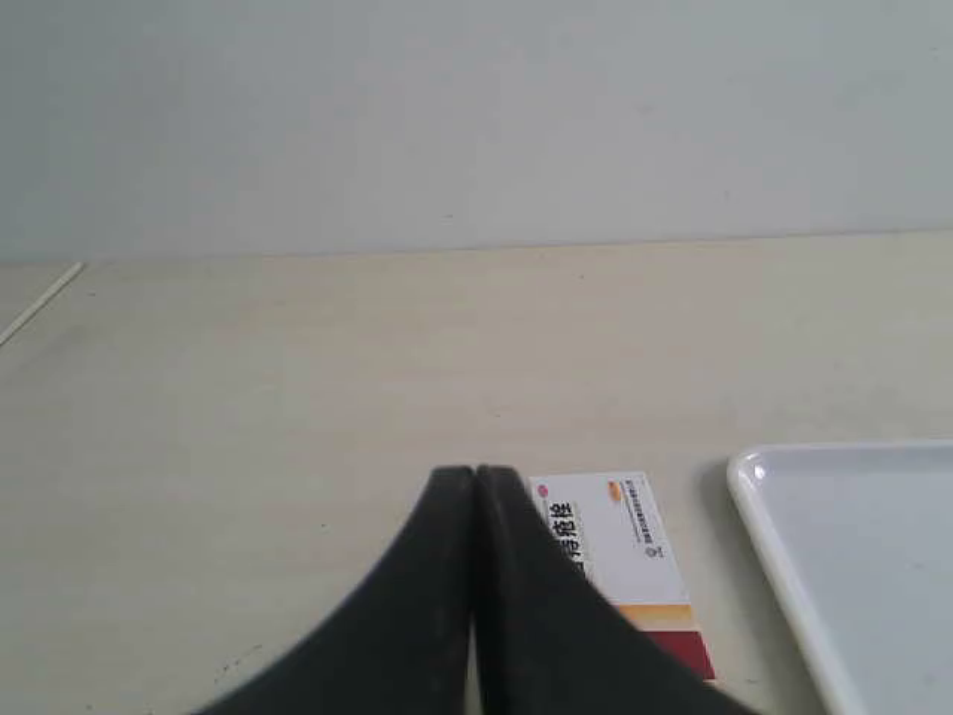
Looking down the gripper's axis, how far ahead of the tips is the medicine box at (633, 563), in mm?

156 millimeters

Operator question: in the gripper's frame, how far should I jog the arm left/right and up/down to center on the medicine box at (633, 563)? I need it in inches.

right: 2.6 inches / down: 5.2 inches

